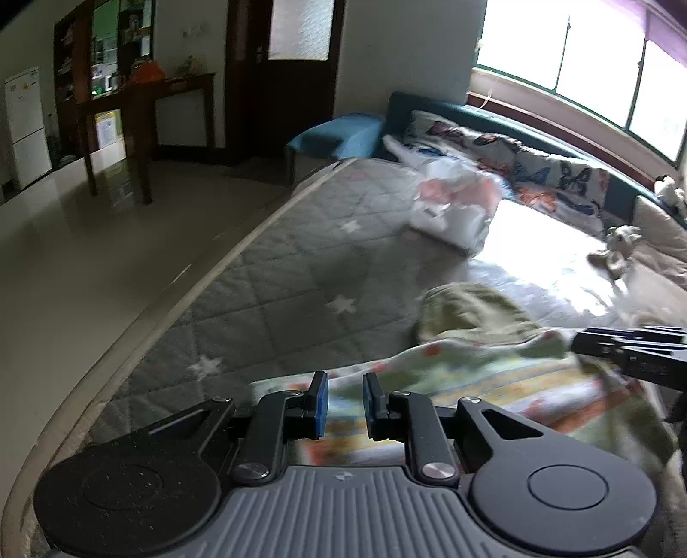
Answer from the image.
In terms of distance to the camera, between the spot at column 96, row 337 and the spot at column 137, row 209 the larger belongs to the spot at column 137, row 209.
The depth of the spot at column 139, row 65 is 1.39 m.
The camera depth at the spot at column 568, row 310 is 0.28 m.
Relative to the spot at column 347, row 40, the spot at column 241, row 184 is further back by 0.55 m.
The actual distance between the spot at column 139, row 65 and the spot at column 568, row 310 is close to 2.60 m.
In this image, the depth of the spot at column 126, row 294 is roughly 1.16 m.
